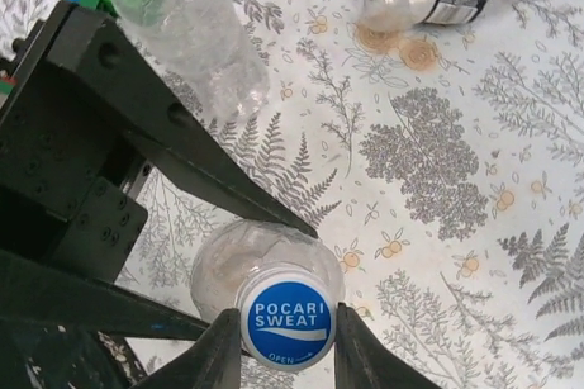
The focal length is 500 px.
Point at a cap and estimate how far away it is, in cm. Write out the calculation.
Location: (286, 306)
Opposite edges: (286, 265), (286, 370)
Size in pixels = 370 − 265 = 105 px
Actual size ≈ 3.1 cm
Distance from the camera = focal length × actual size / size in pixels = 500 × 3.1 / 105 = 14.8 cm
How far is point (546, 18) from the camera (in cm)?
40.5
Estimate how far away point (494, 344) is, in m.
0.381
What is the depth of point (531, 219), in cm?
38.8
